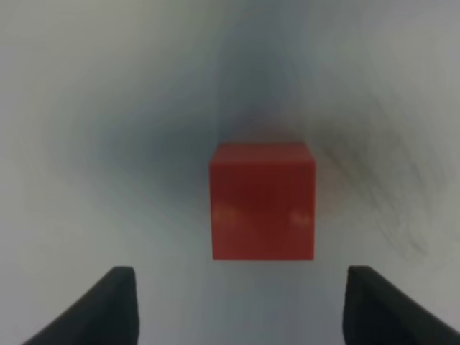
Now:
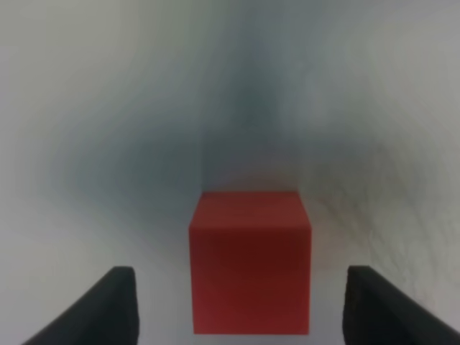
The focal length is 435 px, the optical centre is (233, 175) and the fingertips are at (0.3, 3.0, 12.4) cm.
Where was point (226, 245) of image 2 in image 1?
[242, 179]
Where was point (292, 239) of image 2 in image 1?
[298, 174]
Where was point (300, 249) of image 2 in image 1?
[305, 181]
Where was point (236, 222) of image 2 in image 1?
[250, 159]
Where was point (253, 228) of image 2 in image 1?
[265, 164]
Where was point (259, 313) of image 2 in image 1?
[269, 241]
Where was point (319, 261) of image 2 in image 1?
[323, 207]
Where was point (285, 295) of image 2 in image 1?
[293, 224]
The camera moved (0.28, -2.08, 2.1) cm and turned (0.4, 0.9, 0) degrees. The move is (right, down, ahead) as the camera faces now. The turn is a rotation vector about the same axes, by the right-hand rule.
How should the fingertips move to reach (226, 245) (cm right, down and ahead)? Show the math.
Same point in image 1: (242, 179)
Lens distortion: small
Corrected for the turn = (242, 179) rotated by (-0.4, -0.9, 0) degrees = (235, 182)
Disparity in y = 182 - 245 = -63 px
Pixels from centre = 182 - 175 = 7 px
Depth = (focal length × move down - pixels from centre × move ahead) / disparity = (435 × (-2.08) - 7 × 2.1) / (-63) = (-904.8 - 14.7) / (-63) = -919.5 / (-63) = 14.6 cm
Right of the camera = (x - centre x) × depth / focal length = (226 - 233) × 14.6 / 435 = -0.2 cm
Down from the camera = (y - centre y) × depth / focal length = (245 - 175) × 14.6 / 435 = 2.3 cm
From the fingertips = (right, down, depth) - fingertips = (-0.2, 2.3, 14.6) - (0.3, 3.0, 12.4) = (-0.5, -0.7, 2.2) cm
Is that point where the fingertips would close? no
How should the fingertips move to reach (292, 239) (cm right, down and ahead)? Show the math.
Same point in image 1: (298, 174)
Lens distortion: small
Corrected for the turn = (298, 174) rotated by (-0.4, -0.9, 0) degrees = (291, 177)
Disparity in y = 177 - 239 = -62 px
Pixels from centre = 177 - 175 = 2 px
Depth = (focal length × move down - pixels from centre × move ahead) / disparity = (435 × (-2.08) - 2 × 2.1) / (-62) = (-904.8 - 4.2) / (-62) = -909 / (-62) = 14.7 cm
Right of the camera = (x - centre x) × depth / focal length = (292 - 233) × 14.7 / 435 = 2.0 cm
Down from the camera = (y - centre y) × depth / focal length = (239 - 175) × 14.7 / 435 = 2.2 cm
From the fingertips = (right, down, depth) - fingertips = (2.0, 2.2, 14.7) - (0.3, 3.0, 12.4) = (1.7, -0.8, 2.3) cm
Is that point where the fingertips would close? no
